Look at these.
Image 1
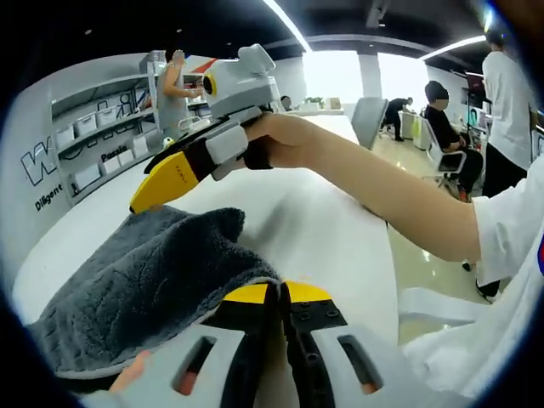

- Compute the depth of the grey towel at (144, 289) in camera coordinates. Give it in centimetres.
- 9.0 cm
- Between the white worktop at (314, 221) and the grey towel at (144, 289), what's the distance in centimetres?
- 17.2 cm
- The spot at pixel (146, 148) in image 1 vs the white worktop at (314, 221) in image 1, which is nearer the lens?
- the white worktop at (314, 221) in image 1
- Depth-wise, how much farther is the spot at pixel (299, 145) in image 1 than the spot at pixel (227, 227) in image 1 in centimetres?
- 4.6 cm
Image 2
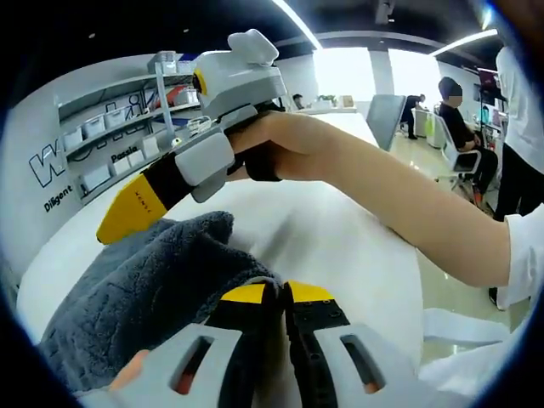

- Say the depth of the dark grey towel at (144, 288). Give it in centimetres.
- 9.1 cm
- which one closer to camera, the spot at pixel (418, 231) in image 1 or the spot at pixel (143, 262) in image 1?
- the spot at pixel (143, 262) in image 1
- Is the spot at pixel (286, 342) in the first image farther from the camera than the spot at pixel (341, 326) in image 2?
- yes
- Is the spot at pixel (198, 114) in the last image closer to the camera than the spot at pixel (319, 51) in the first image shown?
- yes
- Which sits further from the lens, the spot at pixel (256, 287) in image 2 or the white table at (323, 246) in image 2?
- the white table at (323, 246) in image 2
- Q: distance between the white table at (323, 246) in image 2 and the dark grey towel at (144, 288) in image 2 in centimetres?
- 14.9 cm
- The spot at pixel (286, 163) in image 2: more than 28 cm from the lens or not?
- no
